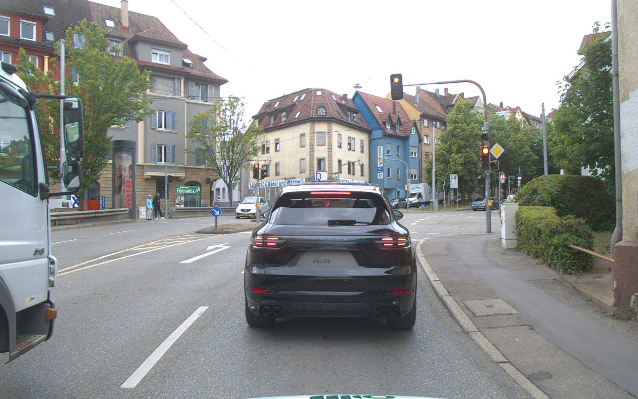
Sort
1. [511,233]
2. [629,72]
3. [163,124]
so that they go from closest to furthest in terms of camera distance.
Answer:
[629,72]
[511,233]
[163,124]

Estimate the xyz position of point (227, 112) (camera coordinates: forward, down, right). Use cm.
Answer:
(5026, -749, -906)

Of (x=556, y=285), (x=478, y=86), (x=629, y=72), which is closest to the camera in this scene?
(x=629, y=72)

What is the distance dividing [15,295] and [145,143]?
5184 cm

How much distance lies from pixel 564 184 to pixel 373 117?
6395 centimetres

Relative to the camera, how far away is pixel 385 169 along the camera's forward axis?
3084 inches

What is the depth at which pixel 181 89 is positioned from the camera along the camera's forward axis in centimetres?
5492

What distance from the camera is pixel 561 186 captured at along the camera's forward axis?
1562 cm

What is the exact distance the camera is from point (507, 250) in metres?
12.6

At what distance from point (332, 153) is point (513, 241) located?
56940 mm

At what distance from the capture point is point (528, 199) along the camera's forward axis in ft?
52.1

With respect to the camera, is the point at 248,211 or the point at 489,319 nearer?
the point at 489,319

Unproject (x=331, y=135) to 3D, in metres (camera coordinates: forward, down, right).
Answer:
(69.28, -7.42, 0.89)

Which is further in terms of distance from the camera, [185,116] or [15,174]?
[185,116]

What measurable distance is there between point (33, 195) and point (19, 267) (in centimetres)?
51

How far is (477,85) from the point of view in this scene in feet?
66.3

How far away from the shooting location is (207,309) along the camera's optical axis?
284 inches

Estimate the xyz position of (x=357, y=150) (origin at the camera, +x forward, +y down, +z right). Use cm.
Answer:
(7568, -620, 468)

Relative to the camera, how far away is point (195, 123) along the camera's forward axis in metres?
51.4

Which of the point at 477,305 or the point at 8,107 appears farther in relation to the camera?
the point at 477,305

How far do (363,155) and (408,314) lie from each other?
2848 inches

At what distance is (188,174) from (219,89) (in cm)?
974

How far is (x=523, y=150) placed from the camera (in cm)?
6880
